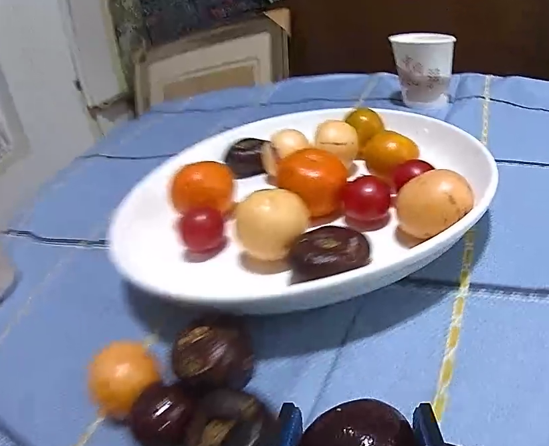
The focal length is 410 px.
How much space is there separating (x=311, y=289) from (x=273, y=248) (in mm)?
59

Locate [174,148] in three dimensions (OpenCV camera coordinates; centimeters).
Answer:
(-12.7, -9.7, 50.5)

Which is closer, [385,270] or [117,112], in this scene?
[385,270]

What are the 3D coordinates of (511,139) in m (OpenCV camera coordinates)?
(0.216, -0.089, 0.338)

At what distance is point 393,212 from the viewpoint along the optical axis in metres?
0.251

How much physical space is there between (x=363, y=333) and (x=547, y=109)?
0.398 metres

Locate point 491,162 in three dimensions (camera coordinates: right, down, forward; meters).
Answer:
(0.131, -0.043, 0.229)

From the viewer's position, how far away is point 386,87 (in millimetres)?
530

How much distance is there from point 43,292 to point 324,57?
3.878ft

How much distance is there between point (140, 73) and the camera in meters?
1.528

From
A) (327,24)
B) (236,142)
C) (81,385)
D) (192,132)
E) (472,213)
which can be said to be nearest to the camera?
(472,213)

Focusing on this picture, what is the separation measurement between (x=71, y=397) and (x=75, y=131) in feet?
4.745

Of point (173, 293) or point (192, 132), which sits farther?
point (192, 132)

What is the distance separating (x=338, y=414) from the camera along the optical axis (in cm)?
10.2

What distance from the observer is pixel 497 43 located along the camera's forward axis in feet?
3.359

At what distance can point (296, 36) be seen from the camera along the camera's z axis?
1277mm

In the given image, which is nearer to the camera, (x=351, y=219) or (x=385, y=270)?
(x=385, y=270)

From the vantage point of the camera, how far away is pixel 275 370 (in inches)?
7.10

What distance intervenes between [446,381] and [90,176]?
0.480 meters

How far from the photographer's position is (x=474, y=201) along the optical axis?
0.198 m

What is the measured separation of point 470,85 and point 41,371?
0.546 m

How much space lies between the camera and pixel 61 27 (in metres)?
1.261

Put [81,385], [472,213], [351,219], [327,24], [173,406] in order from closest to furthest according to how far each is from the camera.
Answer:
[173,406]
[472,213]
[81,385]
[351,219]
[327,24]
